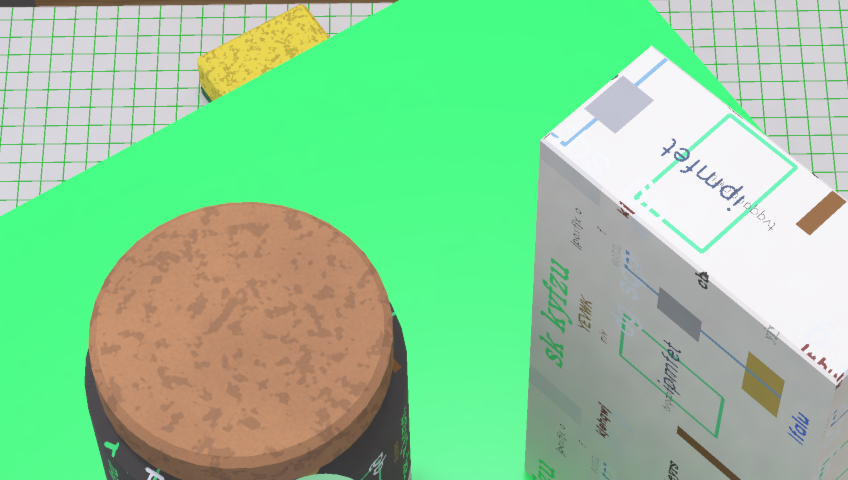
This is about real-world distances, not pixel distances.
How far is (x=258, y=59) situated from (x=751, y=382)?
653 mm

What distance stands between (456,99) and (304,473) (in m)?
0.234

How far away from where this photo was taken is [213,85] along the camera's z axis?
122.7cm

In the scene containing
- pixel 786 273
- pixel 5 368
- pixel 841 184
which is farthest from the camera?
pixel 841 184

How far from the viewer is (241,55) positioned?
123.3cm

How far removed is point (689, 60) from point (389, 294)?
4.97 inches

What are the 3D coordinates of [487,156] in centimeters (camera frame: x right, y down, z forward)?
(2.0, -2.6, 81.5)

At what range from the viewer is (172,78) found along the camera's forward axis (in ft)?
4.137

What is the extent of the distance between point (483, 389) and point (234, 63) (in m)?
0.486

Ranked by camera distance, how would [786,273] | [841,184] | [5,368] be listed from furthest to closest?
[841,184]
[5,368]
[786,273]

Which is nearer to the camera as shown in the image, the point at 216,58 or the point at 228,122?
the point at 228,122

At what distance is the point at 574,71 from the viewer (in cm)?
83.1

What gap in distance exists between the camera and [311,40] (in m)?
1.237

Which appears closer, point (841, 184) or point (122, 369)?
point (122, 369)

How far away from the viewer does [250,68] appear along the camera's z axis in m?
1.229

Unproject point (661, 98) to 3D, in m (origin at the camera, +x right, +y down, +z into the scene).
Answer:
(0.055, -0.033, 0.614)

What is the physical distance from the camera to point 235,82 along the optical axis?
1.225 m

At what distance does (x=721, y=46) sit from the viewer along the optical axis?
1267mm

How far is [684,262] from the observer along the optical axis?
59.4 centimetres

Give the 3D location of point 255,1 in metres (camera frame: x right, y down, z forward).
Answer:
(-0.111, -0.157, 1.741)

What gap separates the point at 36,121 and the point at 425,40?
45.1cm

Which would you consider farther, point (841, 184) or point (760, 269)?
point (841, 184)

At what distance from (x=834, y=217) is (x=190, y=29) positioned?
2.347 ft
